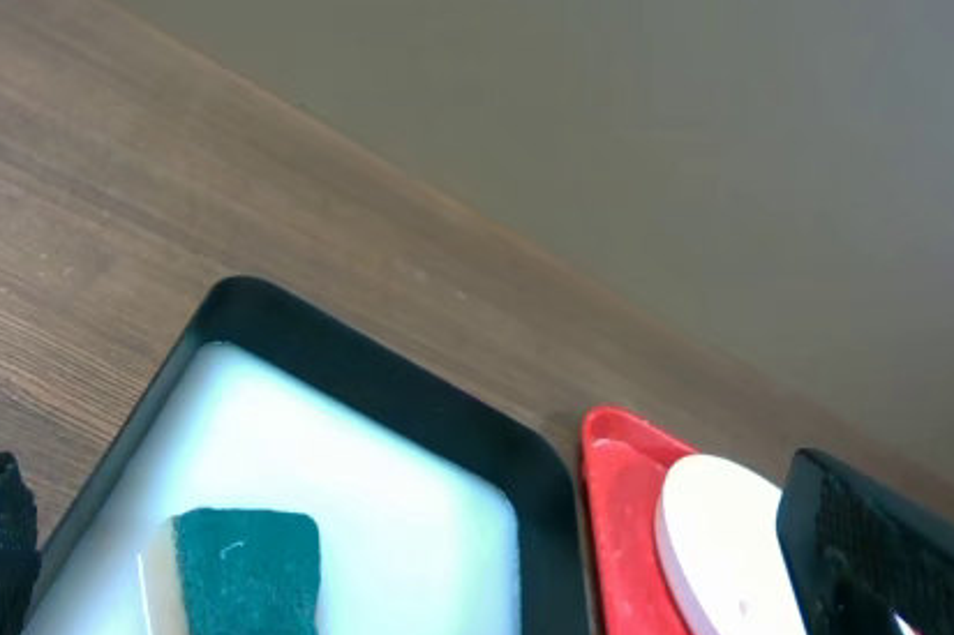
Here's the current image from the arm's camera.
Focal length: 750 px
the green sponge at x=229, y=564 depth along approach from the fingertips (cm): 9.8
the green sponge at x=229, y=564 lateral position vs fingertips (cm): left by 5.8
